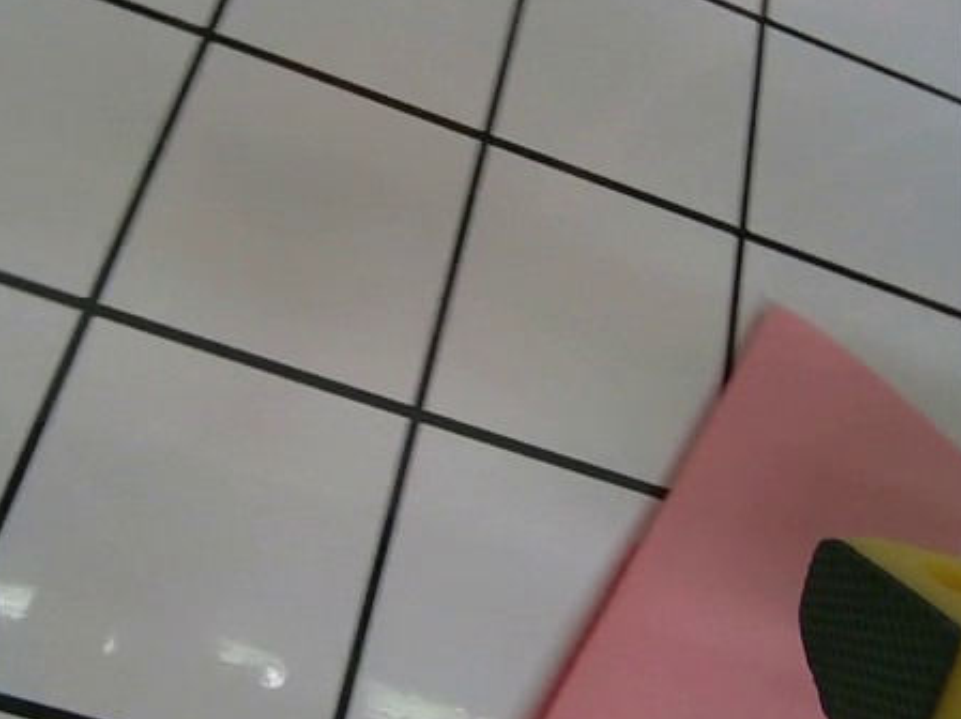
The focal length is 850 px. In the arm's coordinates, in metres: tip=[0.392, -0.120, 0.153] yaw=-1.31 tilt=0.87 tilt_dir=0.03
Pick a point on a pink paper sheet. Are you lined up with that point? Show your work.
Pink paper sheet: at (683, 681)
Where the gripper would land if lowered straight down: (246, 593)
Offset right in the picture ~ 0.127 m
Offset up in the picture ~ -0.025 m
Picture right, in the arm's axes = (cos(yaw), sin(yaw)) = (cos(-1.31), sin(-1.31)) = (0.258, -0.966)
Picture up, in the arm's axes = (-sin(yaw), cos(yaw)) = (0.966, 0.258)
Move = offset right * picture right + offset up * picture up = 0.127 * (0.258, -0.966) + (-0.025) * (0.966, 0.258) = (0.009, -0.129) m
Goal = tip + move = (0.392, -0.120) + (0.009, -0.129) = (0.401, -0.249) m
Distance to move = sqrt(0.009**2 + (-0.129)**2) = 0.129 m
Lined up (within 0.02 m)? 0.129 >= 0.02, so no
